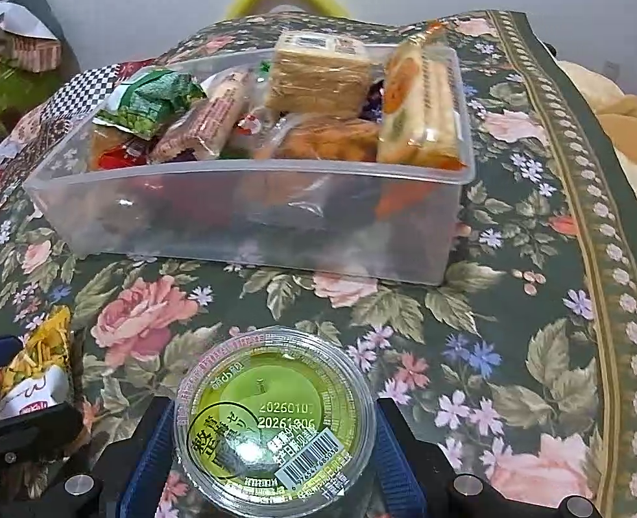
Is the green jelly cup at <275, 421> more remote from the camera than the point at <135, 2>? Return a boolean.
False
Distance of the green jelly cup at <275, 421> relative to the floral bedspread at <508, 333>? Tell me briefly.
I get 119 millimeters.
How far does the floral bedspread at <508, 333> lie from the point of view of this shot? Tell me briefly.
Roughly 167 millimeters from the viewpoint.
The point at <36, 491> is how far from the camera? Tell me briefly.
Depth: 130 millimeters.
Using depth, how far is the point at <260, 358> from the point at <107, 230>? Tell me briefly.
~165 millimeters
